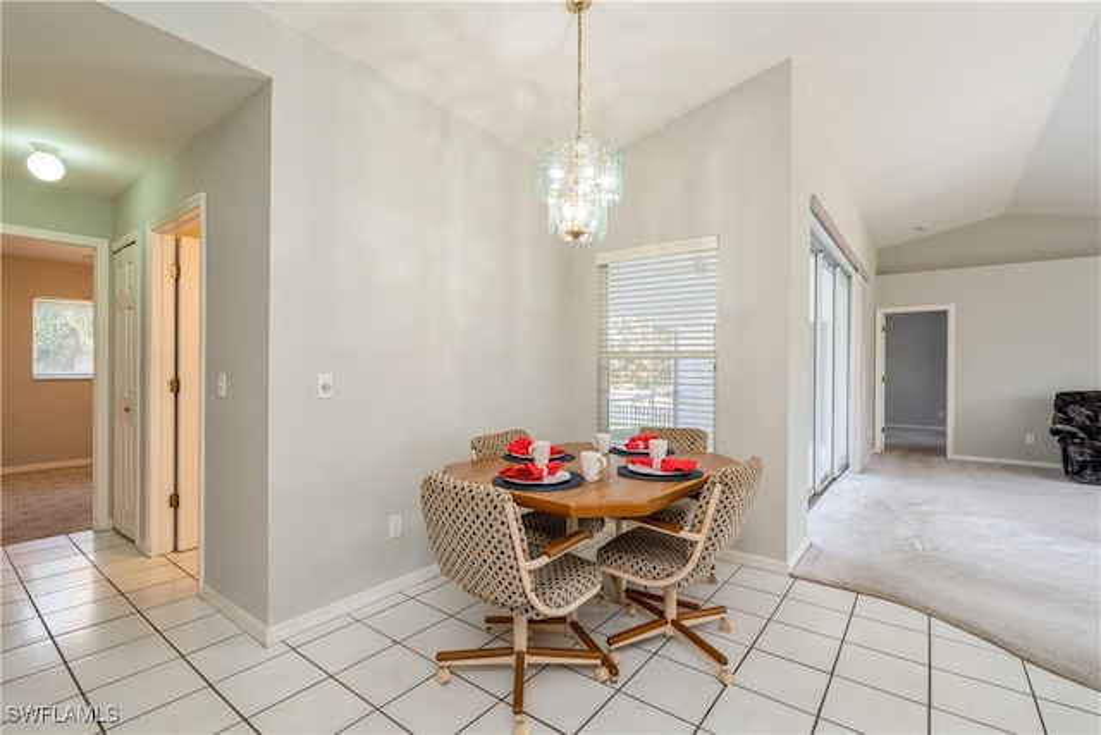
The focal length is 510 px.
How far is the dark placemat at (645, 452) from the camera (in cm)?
280.9
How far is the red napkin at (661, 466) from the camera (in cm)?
229.7
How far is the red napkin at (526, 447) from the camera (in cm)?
262.0
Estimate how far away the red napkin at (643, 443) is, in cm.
269.7
